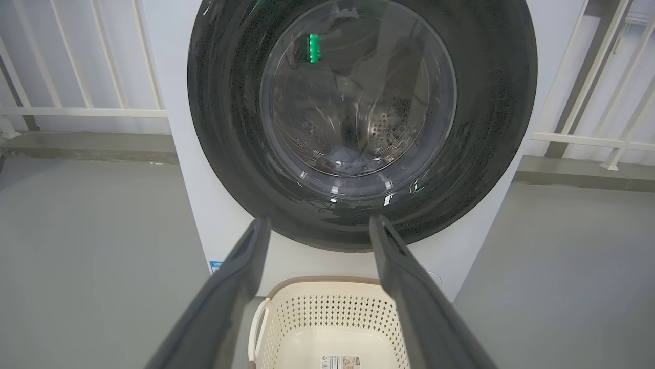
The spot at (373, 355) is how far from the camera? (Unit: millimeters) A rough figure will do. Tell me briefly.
Measured from the camera, the spot at (373, 355) is 481 mm away.

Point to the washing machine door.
(230, 128)

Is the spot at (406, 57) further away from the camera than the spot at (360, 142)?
no

